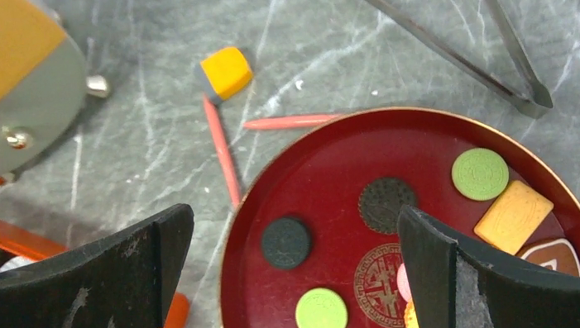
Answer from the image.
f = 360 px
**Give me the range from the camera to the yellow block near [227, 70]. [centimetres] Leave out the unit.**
36.7

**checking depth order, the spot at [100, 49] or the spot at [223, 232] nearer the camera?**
spot at [223, 232]

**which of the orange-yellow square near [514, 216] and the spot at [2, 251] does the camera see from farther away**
spot at [2, 251]

